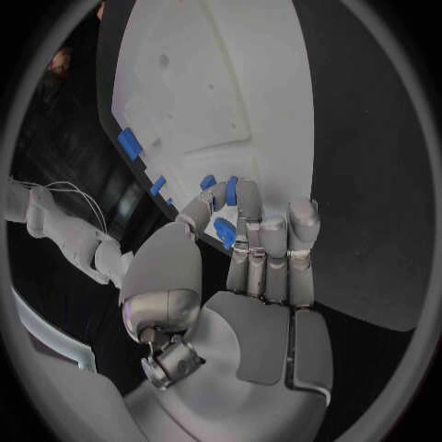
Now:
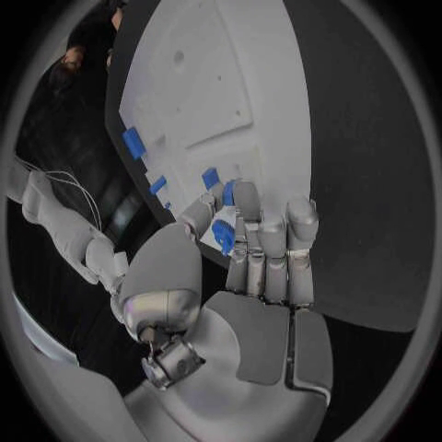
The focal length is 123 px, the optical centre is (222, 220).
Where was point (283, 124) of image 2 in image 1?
[283, 139]
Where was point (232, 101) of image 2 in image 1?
[226, 113]
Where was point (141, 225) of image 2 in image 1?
[145, 213]
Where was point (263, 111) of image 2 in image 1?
[261, 124]
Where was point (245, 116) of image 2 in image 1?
[241, 130]
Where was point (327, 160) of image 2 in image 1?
[328, 178]
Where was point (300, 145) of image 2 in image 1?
[301, 162]
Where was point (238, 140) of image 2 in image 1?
[234, 151]
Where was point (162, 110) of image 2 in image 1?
[154, 115]
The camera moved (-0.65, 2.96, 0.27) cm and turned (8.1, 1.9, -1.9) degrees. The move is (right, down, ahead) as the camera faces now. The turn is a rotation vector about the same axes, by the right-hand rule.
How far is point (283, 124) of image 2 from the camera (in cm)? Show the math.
Match in image 1: (283, 139)
Lens distortion: too large to triangulate
Estimated depth: about 8.7 cm
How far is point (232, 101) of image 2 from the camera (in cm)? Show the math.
Match in image 1: (226, 113)
Lens distortion: too large to triangulate
Estimated depth: about 9.1 cm
